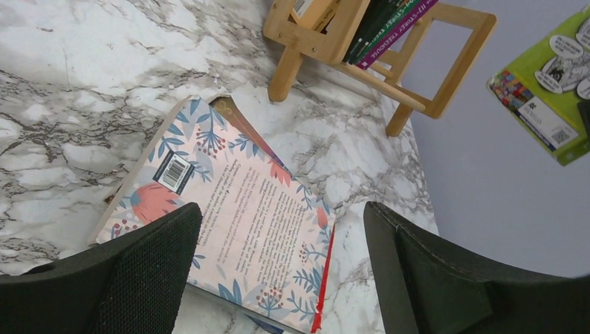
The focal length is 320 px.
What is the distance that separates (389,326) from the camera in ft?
0.369

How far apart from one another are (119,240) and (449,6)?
2.315 ft

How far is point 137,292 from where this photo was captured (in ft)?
0.287

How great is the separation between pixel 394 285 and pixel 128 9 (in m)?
0.348

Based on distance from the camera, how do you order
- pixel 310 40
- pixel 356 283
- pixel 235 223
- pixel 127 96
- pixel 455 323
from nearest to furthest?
pixel 455 323 → pixel 235 223 → pixel 127 96 → pixel 310 40 → pixel 356 283

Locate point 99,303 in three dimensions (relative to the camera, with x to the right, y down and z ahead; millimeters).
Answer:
(-43, 30, 70)

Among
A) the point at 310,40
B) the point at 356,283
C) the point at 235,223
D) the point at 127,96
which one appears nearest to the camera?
the point at 235,223

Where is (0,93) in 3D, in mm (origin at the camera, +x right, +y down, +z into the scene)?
(-207, -51, 226)

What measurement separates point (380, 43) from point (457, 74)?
0.227 meters

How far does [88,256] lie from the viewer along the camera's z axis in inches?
3.34

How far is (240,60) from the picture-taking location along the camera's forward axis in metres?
0.415

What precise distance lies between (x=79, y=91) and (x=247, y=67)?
0.678 ft

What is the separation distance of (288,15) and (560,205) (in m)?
0.651

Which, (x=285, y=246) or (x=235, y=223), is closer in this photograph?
(x=235, y=223)

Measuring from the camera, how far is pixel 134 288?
8.6 centimetres

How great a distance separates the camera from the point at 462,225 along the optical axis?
2.504ft

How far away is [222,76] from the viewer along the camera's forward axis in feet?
1.263

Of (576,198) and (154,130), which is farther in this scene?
(576,198)

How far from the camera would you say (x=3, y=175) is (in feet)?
0.709

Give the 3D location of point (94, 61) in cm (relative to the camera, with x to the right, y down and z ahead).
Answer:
(-17.4, -9.2, 27.9)

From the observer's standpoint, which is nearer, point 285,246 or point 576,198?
point 285,246

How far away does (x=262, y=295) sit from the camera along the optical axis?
0.264 metres

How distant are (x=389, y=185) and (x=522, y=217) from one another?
31.5 centimetres
